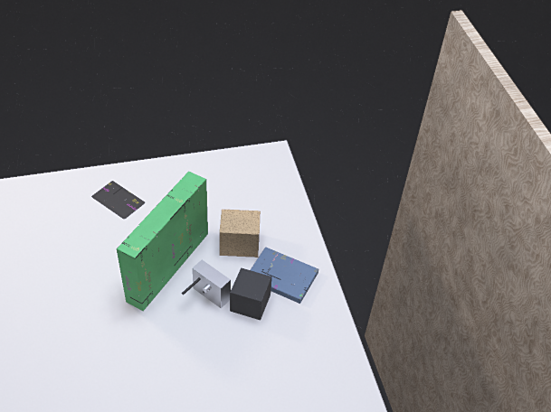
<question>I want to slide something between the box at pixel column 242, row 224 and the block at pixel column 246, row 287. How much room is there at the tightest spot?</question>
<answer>0.063 m</answer>
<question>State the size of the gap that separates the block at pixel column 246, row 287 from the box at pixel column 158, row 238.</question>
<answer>0.106 m</answer>
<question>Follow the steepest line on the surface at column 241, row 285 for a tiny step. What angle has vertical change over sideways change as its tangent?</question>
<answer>0°</answer>
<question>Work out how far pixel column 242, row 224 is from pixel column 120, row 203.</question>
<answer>0.247 m</answer>
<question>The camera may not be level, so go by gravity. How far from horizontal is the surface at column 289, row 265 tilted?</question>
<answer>0°</answer>
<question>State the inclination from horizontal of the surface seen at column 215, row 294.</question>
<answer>90°</answer>
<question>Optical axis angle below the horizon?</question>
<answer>47°</answer>
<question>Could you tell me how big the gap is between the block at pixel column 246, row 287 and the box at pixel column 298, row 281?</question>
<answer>0.008 m</answer>
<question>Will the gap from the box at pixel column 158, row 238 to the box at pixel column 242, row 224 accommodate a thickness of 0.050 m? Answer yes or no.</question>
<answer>no</answer>
